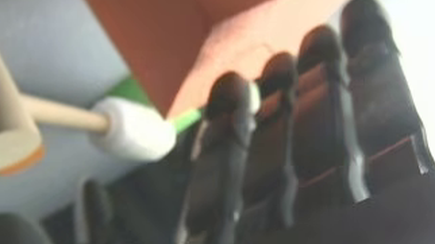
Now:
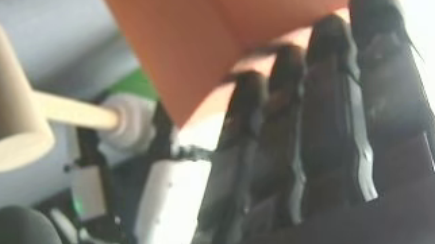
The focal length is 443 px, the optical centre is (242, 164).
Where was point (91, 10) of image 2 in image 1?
[74, 13]
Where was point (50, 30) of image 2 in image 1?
[37, 34]
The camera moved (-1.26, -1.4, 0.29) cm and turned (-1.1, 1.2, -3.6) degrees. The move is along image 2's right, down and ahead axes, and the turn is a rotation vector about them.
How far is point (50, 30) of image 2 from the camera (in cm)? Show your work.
In image 1: (37, 34)
Lens distortion: small
Corrected for the turn = (37, 34) rotated by (1.1, -1.2, 3.6) degrees = (33, 10)
Disparity in y = 10 - 30 = -20 px
Pixels from centre = 10 - 164 = -154 px
Depth = (focal length * move down - pixels from centre * move ahead) / disparity = (443 * (-1.4) - (-154) * 0.29) / (-20) = (-620.2 - (-44.66)) / (-20) = -575.54 / (-20) = 28.8 cm
